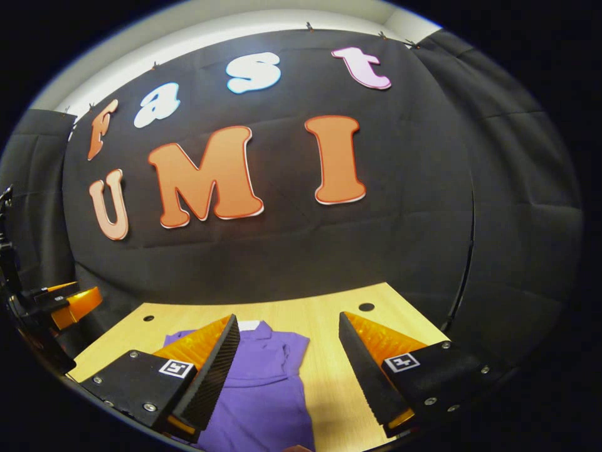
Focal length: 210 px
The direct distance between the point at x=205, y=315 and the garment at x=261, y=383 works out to 44 cm.
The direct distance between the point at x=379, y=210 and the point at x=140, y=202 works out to 81 cm.
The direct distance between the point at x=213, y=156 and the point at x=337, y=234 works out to 47 cm.
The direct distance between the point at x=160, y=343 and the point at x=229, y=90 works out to 93 cm.
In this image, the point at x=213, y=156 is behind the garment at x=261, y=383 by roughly 23 cm.
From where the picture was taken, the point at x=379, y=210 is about 62 cm away.
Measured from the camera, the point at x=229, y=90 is 47 cm away.
